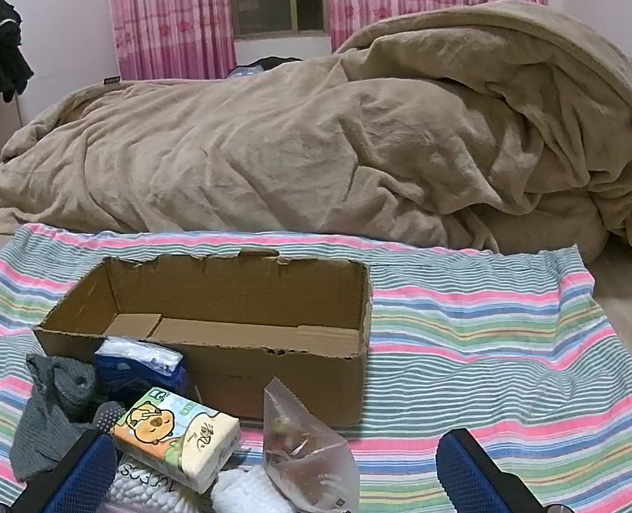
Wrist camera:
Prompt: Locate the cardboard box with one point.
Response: (219, 309)

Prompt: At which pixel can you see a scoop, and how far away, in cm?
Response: not visible

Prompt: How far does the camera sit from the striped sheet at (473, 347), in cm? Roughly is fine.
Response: 36 cm

